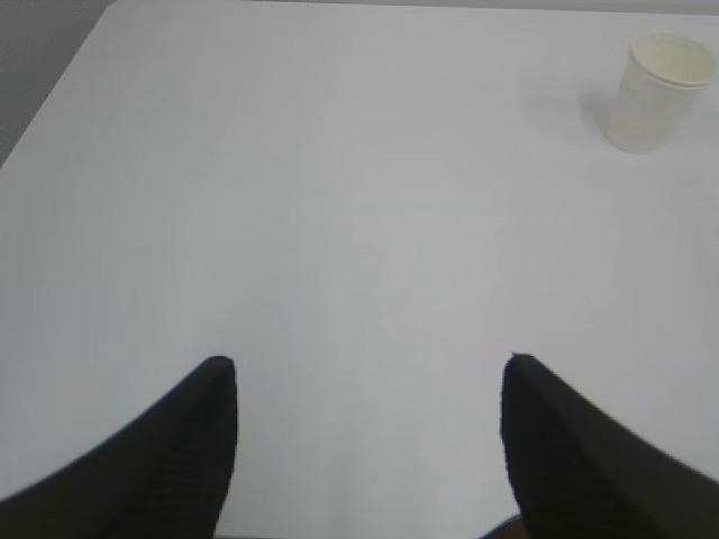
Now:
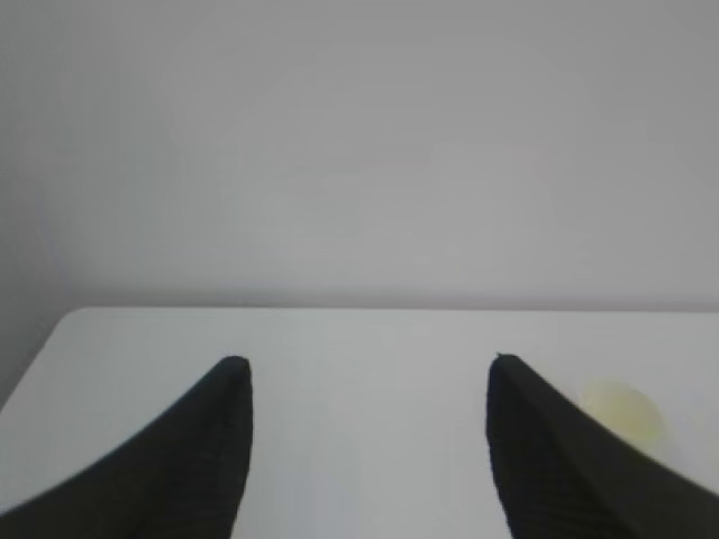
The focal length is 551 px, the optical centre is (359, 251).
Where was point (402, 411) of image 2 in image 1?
[455, 80]
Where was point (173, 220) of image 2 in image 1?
out of view
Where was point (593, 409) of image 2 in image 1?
[654, 52]
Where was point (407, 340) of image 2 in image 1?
[462, 26]
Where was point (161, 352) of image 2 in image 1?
[216, 28]
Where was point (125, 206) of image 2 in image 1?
out of view
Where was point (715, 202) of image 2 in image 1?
out of view
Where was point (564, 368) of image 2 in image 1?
[625, 50]
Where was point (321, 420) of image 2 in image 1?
[375, 84]
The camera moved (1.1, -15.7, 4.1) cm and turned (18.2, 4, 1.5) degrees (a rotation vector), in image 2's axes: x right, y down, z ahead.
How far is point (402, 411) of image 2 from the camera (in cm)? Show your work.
In image 1: (455, 80)
Lens distortion: small
Without the rotation = (455, 80) rotated by (-18.2, -4, -1.5) degrees = (410, 259)
Shift in y = 259 - 411 = -152 px
Pixels from centre = 259 - 251 = 8 px
Depth = (focal length × move down - pixels from centre × move ahead) / shift = (551 × (-15.7) - 8 × 4.1) / (-152) = (-8650.7 - 32.8) / (-152) = -8683.5 / (-152) = 57.1 cm
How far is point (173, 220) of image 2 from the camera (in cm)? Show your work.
In image 1: out of view, so can't triangulate
Estimated depth ≈ 65.8 cm
